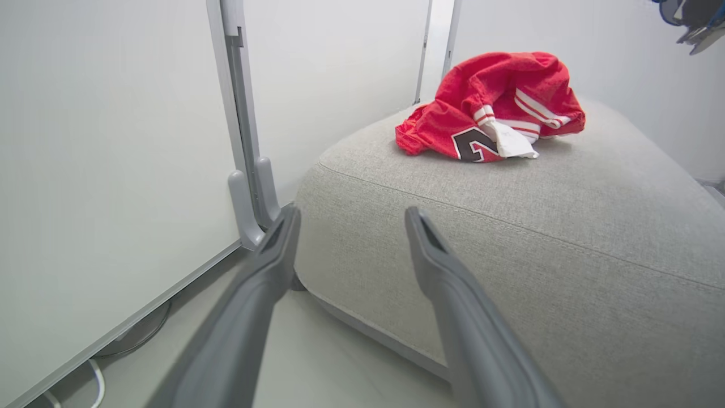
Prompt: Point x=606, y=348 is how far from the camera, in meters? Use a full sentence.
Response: The distance from the camera to point x=606, y=348 is 0.236 m.

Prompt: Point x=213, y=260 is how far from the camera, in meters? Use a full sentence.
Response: The distance from the camera to point x=213, y=260 is 0.573 m.

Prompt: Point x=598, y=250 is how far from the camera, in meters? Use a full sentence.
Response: The distance from the camera to point x=598, y=250 is 0.240 m.

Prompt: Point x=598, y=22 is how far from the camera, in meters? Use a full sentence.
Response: The distance from the camera to point x=598, y=22 is 0.944 m.

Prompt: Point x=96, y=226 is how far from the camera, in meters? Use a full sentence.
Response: The distance from the camera to point x=96, y=226 is 0.369 m.

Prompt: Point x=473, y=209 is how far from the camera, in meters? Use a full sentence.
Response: The distance from the camera to point x=473, y=209 is 0.289 m.

